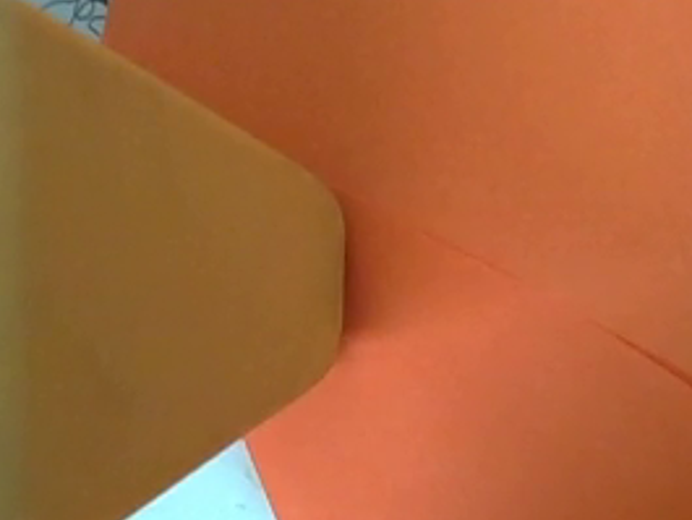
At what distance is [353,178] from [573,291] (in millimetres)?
21

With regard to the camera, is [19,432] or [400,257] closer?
[19,432]

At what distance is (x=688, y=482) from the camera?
6.9 centimetres

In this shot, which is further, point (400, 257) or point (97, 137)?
point (400, 257)

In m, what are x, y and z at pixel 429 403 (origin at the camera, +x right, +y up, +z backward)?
(0.007, -0.012, -0.083)

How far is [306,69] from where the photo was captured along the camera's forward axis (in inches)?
3.36

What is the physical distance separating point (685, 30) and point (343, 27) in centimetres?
2.7

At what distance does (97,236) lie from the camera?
61 mm

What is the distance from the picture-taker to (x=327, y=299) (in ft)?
0.272

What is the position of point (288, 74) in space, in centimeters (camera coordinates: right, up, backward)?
(-0.5, 1.5, -8.7)

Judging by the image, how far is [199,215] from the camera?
0.225ft

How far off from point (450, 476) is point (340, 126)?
0.030 meters

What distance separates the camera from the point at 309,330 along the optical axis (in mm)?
81

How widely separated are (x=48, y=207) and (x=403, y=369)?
0.116ft

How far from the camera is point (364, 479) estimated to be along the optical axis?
0.089 metres

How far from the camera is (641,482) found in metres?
0.072

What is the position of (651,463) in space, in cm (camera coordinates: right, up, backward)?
(2.2, -1.4, -7.1)

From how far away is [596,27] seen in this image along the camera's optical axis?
70 millimetres

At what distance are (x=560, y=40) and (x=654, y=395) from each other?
0.025 m

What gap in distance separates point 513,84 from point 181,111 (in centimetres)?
2.4
